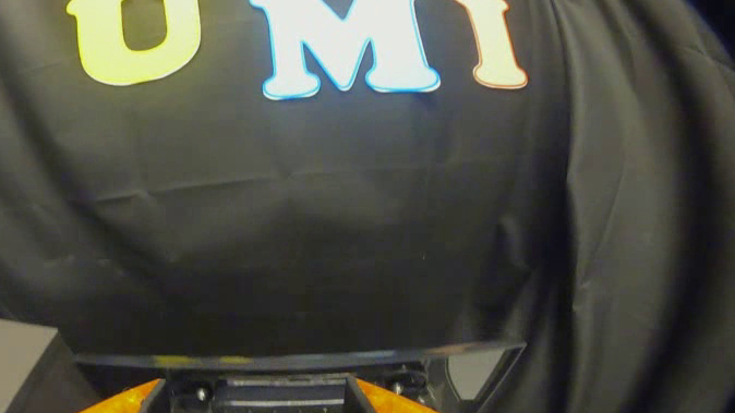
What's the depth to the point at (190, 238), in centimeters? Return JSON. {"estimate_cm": 70.6}
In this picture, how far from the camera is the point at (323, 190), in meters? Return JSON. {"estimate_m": 0.738}
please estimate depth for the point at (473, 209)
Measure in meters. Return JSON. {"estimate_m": 0.871}
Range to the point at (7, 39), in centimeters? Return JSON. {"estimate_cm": 37.5}
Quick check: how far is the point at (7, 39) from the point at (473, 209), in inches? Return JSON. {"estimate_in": 49.3}
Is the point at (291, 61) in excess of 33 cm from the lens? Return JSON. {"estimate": true}
